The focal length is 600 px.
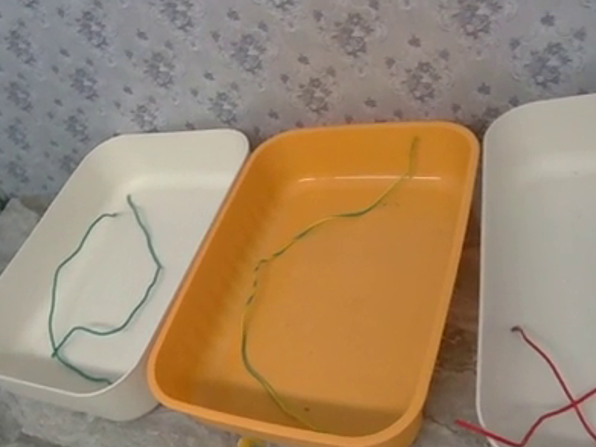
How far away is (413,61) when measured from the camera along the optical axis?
2.027ft

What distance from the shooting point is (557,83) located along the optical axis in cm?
60.2

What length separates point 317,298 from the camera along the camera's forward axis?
1.962 feet

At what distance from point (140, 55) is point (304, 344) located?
1.250 ft

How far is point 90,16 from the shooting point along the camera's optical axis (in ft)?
2.171

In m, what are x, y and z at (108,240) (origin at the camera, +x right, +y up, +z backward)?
(-0.250, -0.022, -0.770)

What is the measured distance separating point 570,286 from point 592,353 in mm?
67

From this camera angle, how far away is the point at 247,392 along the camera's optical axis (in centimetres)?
54.8

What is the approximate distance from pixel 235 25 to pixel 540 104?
310 mm

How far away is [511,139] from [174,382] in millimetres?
394

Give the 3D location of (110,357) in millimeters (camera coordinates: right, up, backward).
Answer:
(-205, -147, -627)

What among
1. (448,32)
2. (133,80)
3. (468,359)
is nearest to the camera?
(468,359)

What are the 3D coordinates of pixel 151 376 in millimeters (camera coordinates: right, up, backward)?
(-129, -134, -506)

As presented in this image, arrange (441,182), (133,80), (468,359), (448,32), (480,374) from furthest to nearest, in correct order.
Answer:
(133,80) → (441,182) → (448,32) → (468,359) → (480,374)

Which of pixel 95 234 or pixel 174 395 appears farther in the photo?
pixel 95 234

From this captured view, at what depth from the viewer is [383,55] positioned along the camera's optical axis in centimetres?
62.1

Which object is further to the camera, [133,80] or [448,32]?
[133,80]

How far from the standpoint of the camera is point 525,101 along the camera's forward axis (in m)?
0.624

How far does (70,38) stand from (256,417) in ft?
1.585

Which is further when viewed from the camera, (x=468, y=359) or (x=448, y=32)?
(x=448, y=32)

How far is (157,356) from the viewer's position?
522 mm

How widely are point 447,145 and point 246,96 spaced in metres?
0.235

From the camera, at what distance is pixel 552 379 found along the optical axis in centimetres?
47.3
